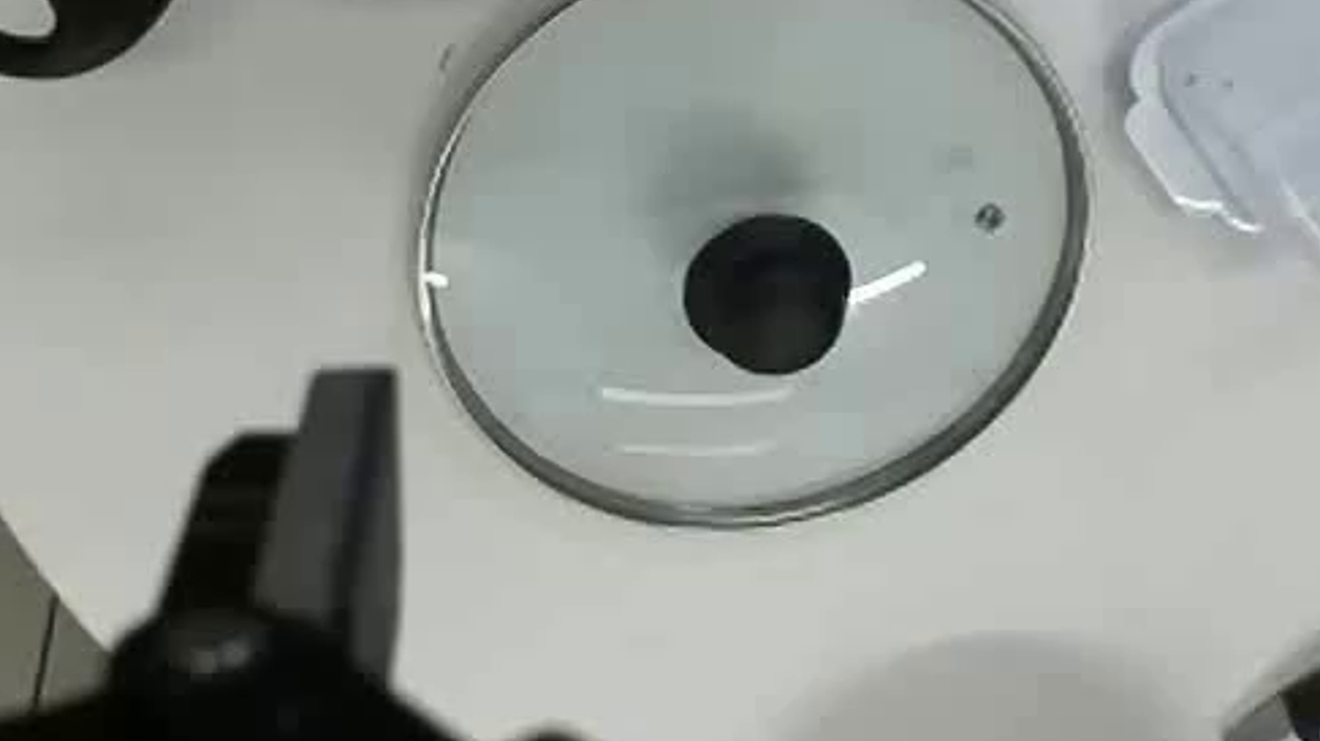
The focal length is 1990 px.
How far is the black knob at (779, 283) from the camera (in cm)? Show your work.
Physical span ~ 5.6 cm
Endpoints: (716, 348), (829, 234)
Span in the image = sqrt((829 - 716)**2 + (348 - 234)**2) = 161 px
Depth = focal length * physical span / span in the image = 1990 * 5.6 / 161 = 69.2 cm
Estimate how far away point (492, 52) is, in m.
0.69
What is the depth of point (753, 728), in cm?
84.4
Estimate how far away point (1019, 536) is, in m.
0.81
